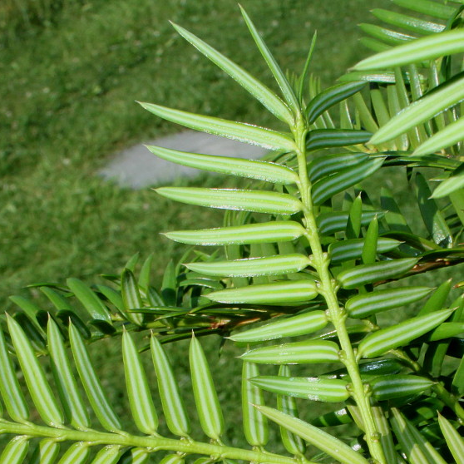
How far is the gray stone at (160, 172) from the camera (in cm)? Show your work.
Edges: (100, 175), (266, 151)
True size ≈ 21.5 cm
Size in the image = √((266 - 100)² + (175 - 151)²) = 168 px
Focal length ≈ 1090 px
Depth = focal length × true size / size in the image = 1090 × 21.5 / 168 = 139.5 cm
